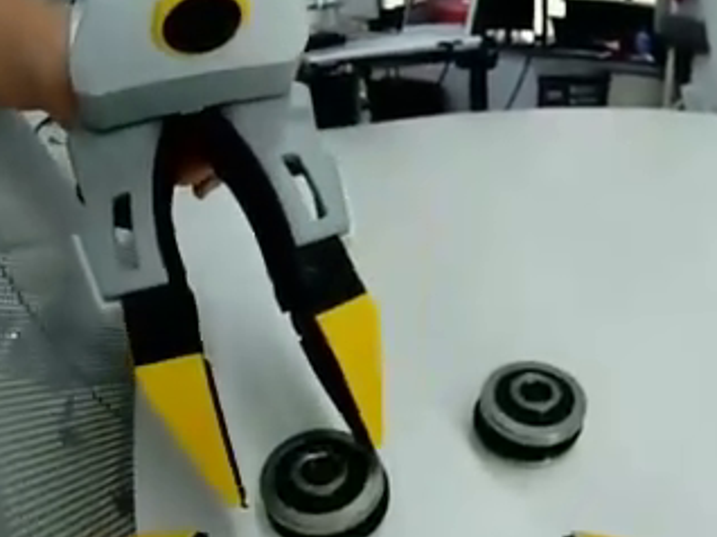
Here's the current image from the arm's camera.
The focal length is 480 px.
<question>Is it point column 436, row 405 or point column 156, row 109 that's farther from the camera? Use a full sentence.</question>
<answer>Of point column 436, row 405 and point column 156, row 109, the more remote from the camera is point column 436, row 405.</answer>
<question>If I'm looking through this camera, how far away is point column 503, row 195? Roughly is fine. Use a full sentence.</question>
<answer>The estimated depth of point column 503, row 195 from the camera is 39 cm.</answer>
<question>Please determine how far apart point column 201, row 483 and point column 208, row 77 are. Roughly is fine. Use a full sentence.</question>
<answer>In the real scene, point column 201, row 483 and point column 208, row 77 are separated by 14 cm, point to point.</answer>
